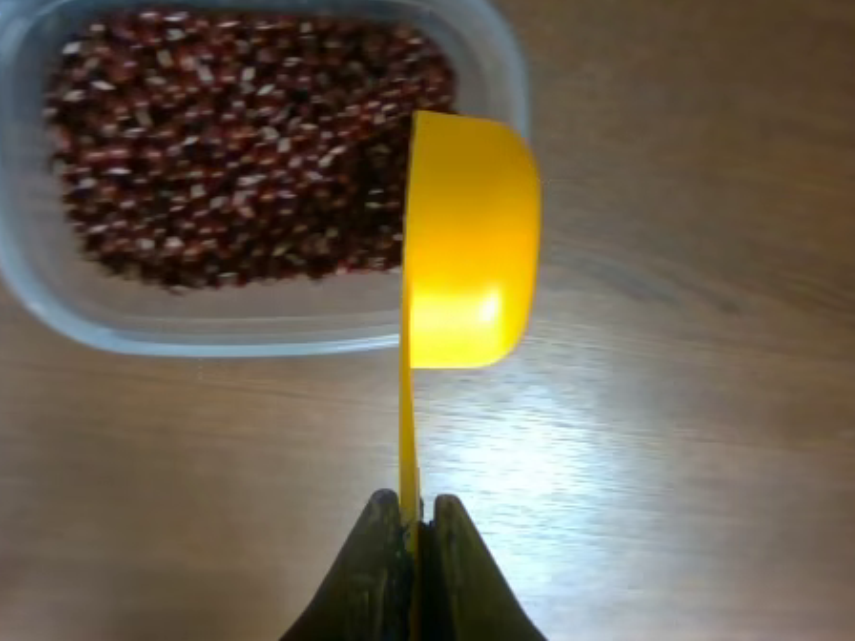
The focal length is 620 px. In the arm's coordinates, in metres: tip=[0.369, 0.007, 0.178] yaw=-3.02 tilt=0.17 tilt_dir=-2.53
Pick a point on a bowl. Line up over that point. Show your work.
Bowl: pixel (291, 317)
Where the gripper would land: (366, 254)
Offset right in the image: about -0.028 m
Offset up in the image: about -0.014 m
Image right, in the arm's axes = (cos(yaw), sin(yaw)) = (cos(-3.02), sin(-3.02)) = (-0.993, -0.121)
Image up, in the arm's axes = (-sin(yaw), cos(yaw)) = (0.121, -0.993)
Move = offset right * image right + offset up * image up = -0.028 * (-0.993, -0.121) + (-0.014) * (0.121, -0.993) = (0.026, 0.017) m
New position = tip + move = (0.369, 0.007) + (0.026, 0.017) = (0.395, 0.024) m
Distance to move = sqrt(0.026^2 + 0.017^2) = 0.031 m
Lined up before the move (within 0.02 m)? 0.031 >= 0.02, so no
